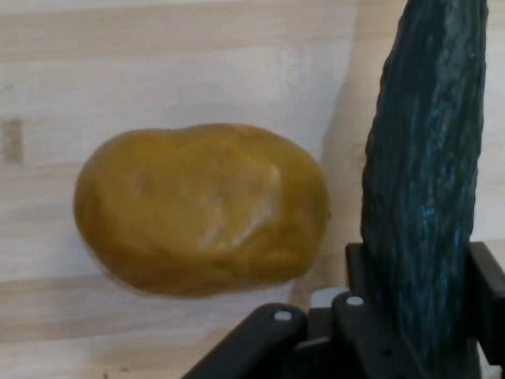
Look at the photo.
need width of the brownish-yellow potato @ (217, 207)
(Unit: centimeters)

6.0

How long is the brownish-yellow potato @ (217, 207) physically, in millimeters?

90

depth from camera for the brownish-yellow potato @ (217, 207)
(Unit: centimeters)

21.4

